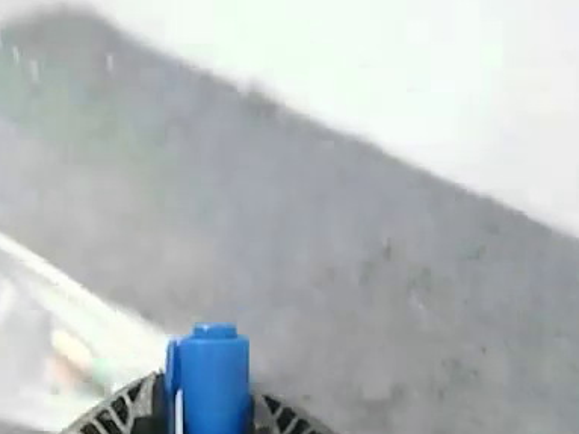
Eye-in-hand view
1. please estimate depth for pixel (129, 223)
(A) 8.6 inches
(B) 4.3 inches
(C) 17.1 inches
(C) 17.1 inches
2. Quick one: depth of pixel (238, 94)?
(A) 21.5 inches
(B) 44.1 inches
(A) 21.5 inches
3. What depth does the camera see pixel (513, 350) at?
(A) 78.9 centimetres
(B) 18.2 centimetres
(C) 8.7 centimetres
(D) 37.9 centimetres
(D) 37.9 centimetres
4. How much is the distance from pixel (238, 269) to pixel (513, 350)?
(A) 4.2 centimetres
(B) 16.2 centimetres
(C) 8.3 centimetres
(B) 16.2 centimetres
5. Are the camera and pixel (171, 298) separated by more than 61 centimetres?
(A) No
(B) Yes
(A) No
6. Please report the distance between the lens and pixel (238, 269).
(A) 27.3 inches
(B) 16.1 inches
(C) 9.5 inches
(B) 16.1 inches
